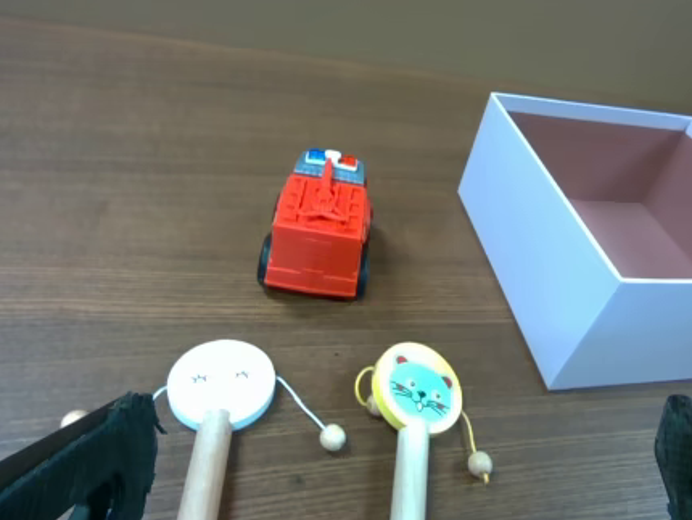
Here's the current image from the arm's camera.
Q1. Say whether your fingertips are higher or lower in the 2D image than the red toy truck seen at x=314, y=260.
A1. Lower.

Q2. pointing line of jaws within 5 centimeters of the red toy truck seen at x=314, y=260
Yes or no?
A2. No.

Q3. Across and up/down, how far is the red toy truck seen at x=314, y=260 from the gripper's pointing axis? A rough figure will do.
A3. 5 centimeters to the left, 6 centimeters down.

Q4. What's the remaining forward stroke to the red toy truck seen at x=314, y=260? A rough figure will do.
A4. Approximately 18 centimeters.

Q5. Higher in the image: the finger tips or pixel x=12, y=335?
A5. Pixel x=12, y=335.

